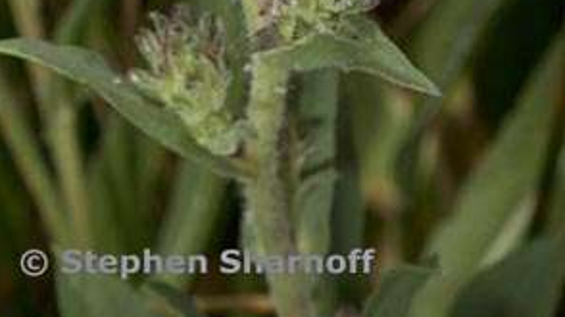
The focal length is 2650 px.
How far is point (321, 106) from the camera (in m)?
0.244
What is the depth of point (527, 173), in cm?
28.7
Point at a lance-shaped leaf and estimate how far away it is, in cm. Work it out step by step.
Pixel: (116, 97)
Edge pixels: (0, 41), (239, 171)
Size in the image = √((239 − 0)² + (171 − 41)²) = 272 px
Real size ≈ 2.3 cm
Distance = focal length × real size ÷ size in the image = 2650 × 2.3 ÷ 272 = 22.4 cm
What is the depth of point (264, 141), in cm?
22.7
